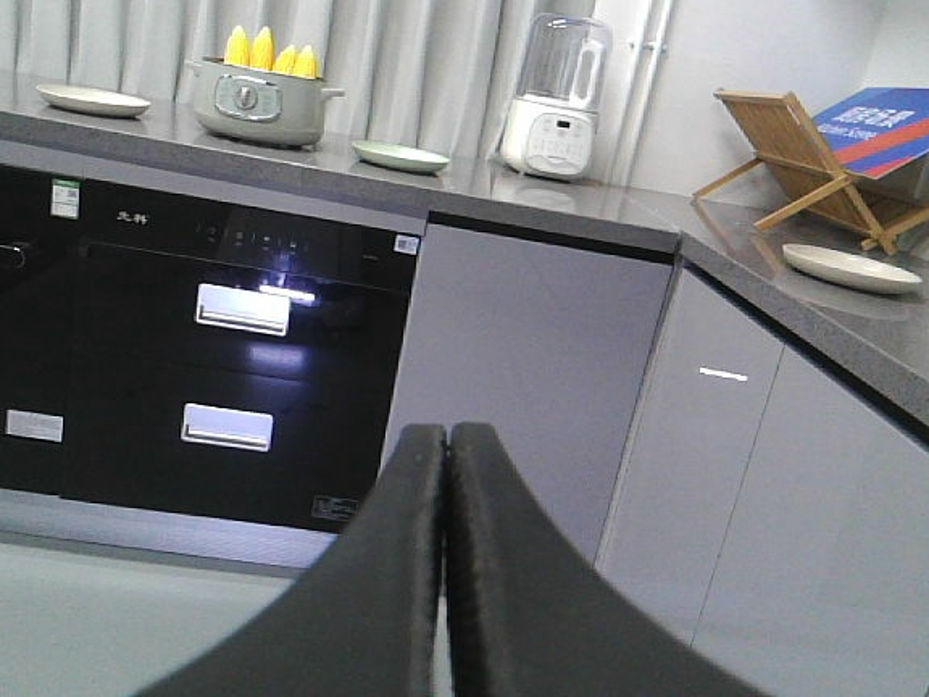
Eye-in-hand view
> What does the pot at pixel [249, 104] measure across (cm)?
13 cm.
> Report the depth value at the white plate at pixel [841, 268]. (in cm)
117 cm.
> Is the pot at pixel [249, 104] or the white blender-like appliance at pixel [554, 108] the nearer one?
The pot.
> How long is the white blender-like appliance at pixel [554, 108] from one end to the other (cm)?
36 cm.
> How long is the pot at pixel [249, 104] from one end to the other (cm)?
23 cm.
